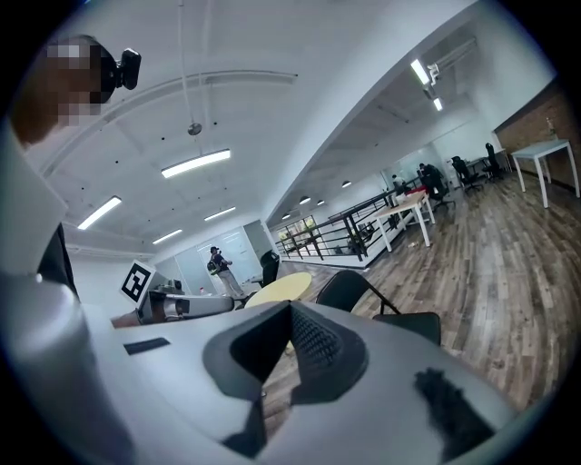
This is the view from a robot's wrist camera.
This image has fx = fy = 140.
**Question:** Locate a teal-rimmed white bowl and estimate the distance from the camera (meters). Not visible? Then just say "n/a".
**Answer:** n/a

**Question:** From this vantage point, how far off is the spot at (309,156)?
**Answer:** roughly 2.24 m

